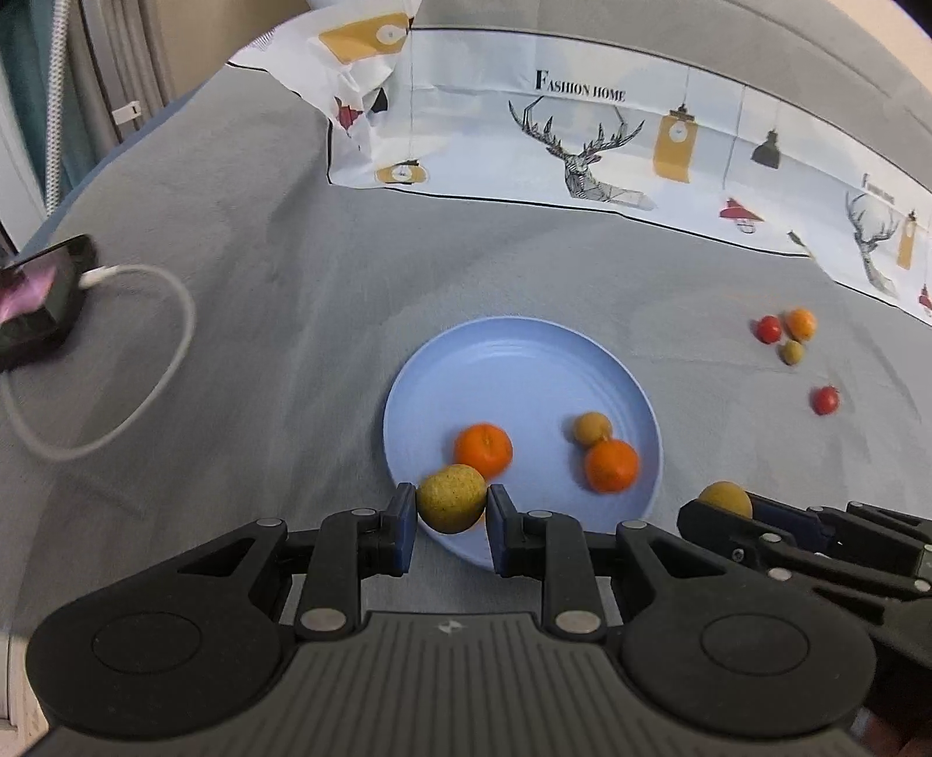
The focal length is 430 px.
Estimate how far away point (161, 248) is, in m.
0.200
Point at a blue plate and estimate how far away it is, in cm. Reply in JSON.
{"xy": [525, 377], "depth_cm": 32.9}
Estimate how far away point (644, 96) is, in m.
0.454
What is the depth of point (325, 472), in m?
0.279
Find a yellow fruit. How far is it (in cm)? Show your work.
Pixel: (590, 430)
Endpoints: (573, 435), (609, 421)
Size in pixels = sqrt((609 - 573)**2 + (435 - 421)**2) = 39 px
True size ~ 2.8 cm
Depth = focal length * true size / size in pixels = 430 * 2.8 / 39 = 30.9 cm
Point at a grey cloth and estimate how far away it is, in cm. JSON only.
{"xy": [315, 285], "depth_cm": 36.5}
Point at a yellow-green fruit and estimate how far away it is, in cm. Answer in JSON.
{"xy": [726, 495], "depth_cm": 15.3}
